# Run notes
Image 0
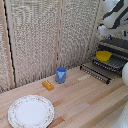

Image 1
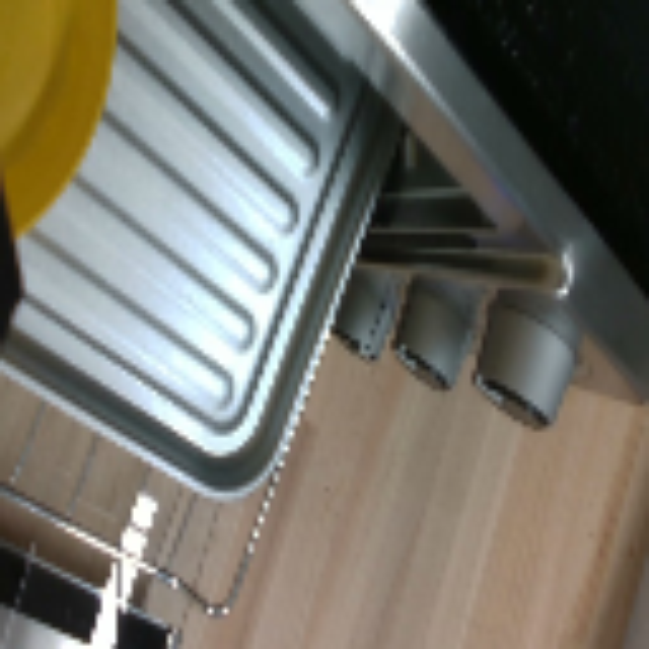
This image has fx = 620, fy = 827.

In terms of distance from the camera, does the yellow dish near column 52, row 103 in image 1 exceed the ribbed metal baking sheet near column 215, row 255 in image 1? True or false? False.
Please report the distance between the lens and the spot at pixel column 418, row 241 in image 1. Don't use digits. Two hundred sixty-eight millimetres.
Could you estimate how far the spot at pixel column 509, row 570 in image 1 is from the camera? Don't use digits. Four hundred eighty-five millimetres.
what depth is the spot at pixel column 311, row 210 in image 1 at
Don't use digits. Two hundred seventy-eight millimetres.
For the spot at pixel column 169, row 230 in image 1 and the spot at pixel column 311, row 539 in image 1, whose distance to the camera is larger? The spot at pixel column 311, row 539 in image 1.
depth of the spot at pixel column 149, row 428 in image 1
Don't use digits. Two hundred fifty-six millimetres.
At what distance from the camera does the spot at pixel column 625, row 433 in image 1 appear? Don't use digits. Five hundred thirty-six millimetres.
